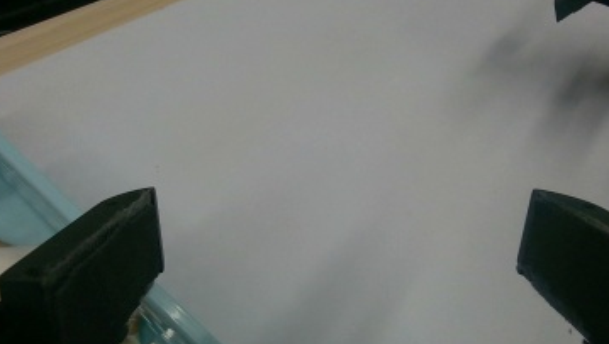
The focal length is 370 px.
greater camera distance (the spot at column 89, row 105, the spot at column 238, row 212): The spot at column 89, row 105.
distance from camera to the spot at column 552, row 31: 0.426 m.
the spot at column 182, row 185 camera depth: 0.255 m.
dist the spot at column 89, row 105 to the spot at column 238, row 212: 0.162 m.
the spot at column 519, row 338 z-depth: 0.207 m.
